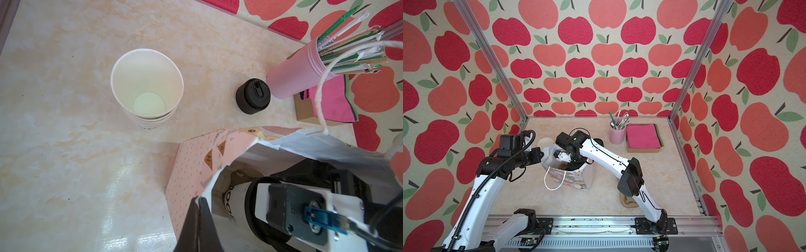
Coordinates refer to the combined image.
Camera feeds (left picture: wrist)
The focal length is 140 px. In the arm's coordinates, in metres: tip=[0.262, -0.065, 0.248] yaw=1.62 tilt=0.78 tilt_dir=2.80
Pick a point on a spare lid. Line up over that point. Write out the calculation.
Spare lid: pixel (253, 95)
Where the gripper would land: (161, 173)
Offset right in the image ≈ 0.221 m
Offset up in the image ≈ 0.180 m
Image right, in the arm's axes = (cos(yaw), sin(yaw)) = (cos(1.62), sin(1.62)) = (-0.049, 0.999)
Image up, in the arm's axes = (-sin(yaw), cos(yaw)) = (-0.999, -0.049)
Move = offset right × image right + offset up × image up = 0.221 × (-0.049, 0.999) + 0.180 × (-0.999, -0.049) = (-0.191, 0.212) m
Target = tip + move = (0.262, -0.065) + (-0.191, 0.212) = (0.071, 0.147) m
Distance to move = √((-0.191)² + 0.212²) = 0.285 m
Lined up already (within 0.02 m)? 0.285 ≥ 0.02, so no
